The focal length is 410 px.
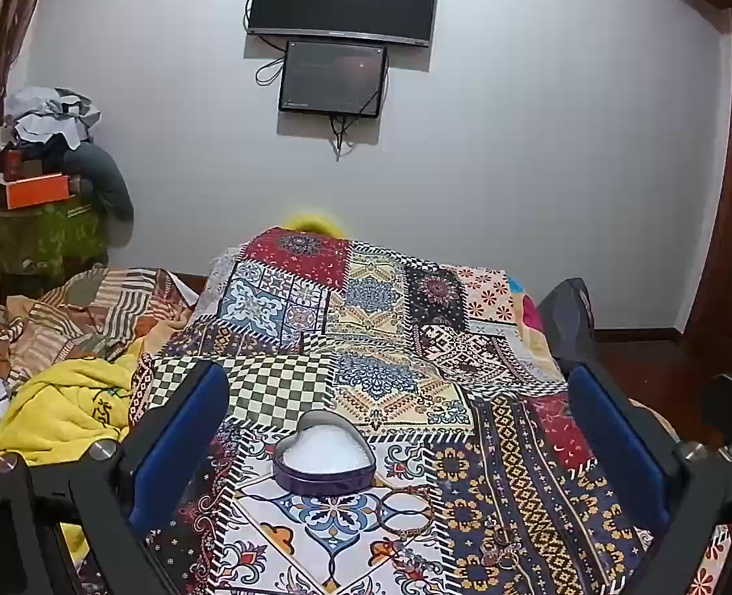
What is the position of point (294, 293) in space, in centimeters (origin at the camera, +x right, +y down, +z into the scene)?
(-15.1, -0.8, 84.5)

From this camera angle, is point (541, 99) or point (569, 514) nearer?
point (569, 514)

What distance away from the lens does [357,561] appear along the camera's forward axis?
0.291 meters

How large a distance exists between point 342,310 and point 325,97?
3.117 ft

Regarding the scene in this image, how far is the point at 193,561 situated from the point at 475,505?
275 millimetres

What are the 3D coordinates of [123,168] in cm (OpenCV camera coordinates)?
(-112.3, -54.7, 153.6)

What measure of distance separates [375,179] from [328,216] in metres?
0.249

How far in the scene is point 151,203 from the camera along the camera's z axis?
160.9 centimetres

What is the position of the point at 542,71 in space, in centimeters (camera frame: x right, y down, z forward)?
(73.9, -94.2, 139.2)

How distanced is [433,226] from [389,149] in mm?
375

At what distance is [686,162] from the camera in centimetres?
152.5

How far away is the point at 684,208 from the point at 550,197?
875 mm

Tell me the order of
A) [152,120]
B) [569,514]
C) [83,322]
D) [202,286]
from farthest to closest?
[152,120] > [202,286] > [83,322] > [569,514]

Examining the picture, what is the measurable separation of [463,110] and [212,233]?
1194 millimetres

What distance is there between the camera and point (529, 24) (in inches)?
51.54

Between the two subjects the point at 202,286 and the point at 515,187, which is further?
the point at 515,187

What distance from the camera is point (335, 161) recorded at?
155.9cm

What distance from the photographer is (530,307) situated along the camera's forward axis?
979 millimetres

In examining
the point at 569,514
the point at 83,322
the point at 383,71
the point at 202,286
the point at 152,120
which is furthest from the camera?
the point at 152,120

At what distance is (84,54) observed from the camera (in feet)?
4.290

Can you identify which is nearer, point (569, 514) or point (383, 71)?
point (569, 514)

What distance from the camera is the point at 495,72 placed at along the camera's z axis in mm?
1404

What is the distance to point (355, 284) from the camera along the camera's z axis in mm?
917
